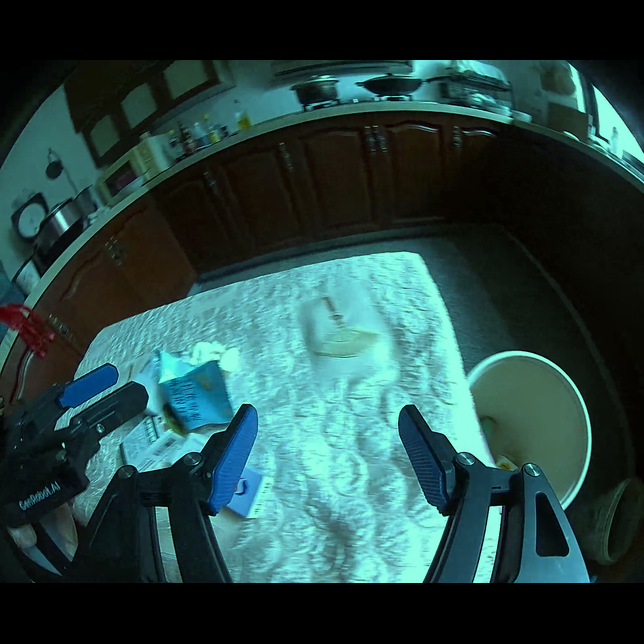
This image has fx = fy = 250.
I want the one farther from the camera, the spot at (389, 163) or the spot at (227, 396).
The spot at (389, 163)

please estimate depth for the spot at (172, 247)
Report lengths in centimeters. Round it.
Approximately 117 cm

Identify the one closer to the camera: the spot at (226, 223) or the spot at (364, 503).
The spot at (364, 503)

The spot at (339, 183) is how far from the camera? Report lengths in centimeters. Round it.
Approximately 105 cm

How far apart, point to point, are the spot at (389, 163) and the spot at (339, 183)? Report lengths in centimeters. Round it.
Approximately 28 cm

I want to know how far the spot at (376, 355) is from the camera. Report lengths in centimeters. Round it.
Approximately 27 cm

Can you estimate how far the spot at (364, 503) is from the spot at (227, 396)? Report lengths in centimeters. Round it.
Approximately 16 cm

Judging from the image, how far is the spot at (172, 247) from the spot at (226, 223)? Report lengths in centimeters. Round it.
Approximately 36 cm

